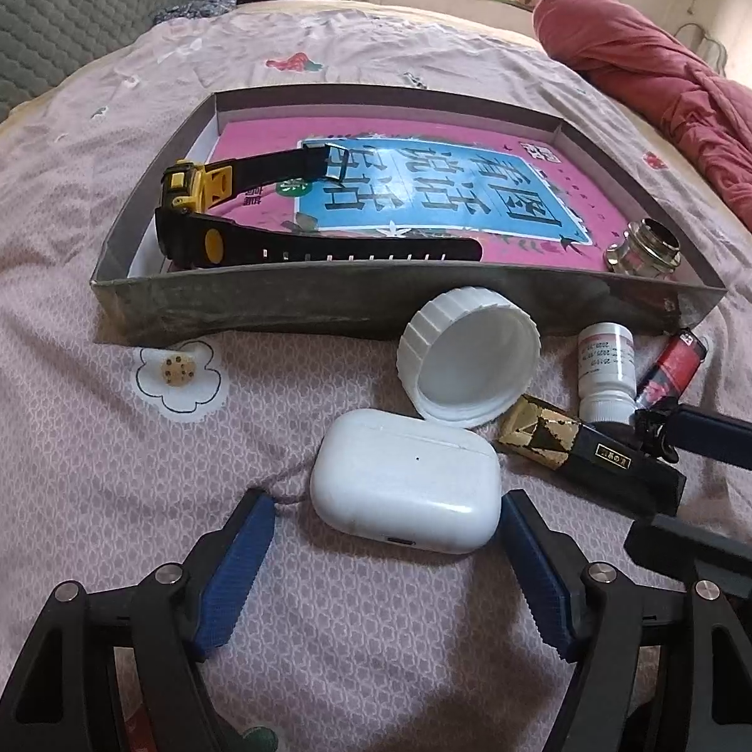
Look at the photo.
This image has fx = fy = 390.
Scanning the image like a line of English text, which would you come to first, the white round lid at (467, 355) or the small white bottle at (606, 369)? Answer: The white round lid
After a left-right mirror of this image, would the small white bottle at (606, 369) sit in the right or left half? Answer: Left
